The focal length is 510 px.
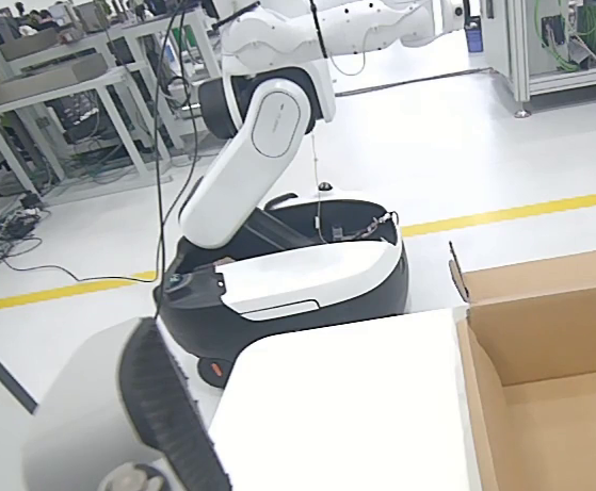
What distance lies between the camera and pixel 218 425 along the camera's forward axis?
410 mm

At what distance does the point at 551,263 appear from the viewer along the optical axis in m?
0.55

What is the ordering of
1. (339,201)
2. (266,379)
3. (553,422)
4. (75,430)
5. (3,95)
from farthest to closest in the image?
1. (3,95)
2. (339,201)
3. (266,379)
4. (553,422)
5. (75,430)

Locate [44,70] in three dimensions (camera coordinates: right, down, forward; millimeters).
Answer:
(-1558, -1068, 3800)

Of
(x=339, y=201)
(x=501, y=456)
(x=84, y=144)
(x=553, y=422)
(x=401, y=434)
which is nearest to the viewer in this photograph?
(x=501, y=456)

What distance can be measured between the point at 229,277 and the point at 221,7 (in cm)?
63.4

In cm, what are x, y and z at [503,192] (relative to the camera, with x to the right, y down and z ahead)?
(88.0, -24.7, 216.8)

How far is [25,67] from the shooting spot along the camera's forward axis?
3.93 meters

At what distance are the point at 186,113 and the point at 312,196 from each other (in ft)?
8.47

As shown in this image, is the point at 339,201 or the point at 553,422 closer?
the point at 553,422

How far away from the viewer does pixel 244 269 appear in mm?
1464

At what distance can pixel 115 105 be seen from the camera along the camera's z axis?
3.63 m

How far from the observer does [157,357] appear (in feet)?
0.38

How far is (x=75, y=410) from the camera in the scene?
3.81 inches

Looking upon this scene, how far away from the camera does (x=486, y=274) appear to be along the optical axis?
57.3 cm

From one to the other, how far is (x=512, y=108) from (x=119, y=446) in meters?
3.30

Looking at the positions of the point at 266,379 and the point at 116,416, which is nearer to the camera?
the point at 116,416

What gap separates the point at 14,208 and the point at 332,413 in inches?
154.19

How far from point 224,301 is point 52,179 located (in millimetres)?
3248

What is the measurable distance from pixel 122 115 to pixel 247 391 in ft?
12.09

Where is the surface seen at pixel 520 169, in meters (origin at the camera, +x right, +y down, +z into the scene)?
(1.015, -0.368, 2.305)

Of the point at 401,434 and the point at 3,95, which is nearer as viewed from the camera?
the point at 401,434

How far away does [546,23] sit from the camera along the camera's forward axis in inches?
110.00
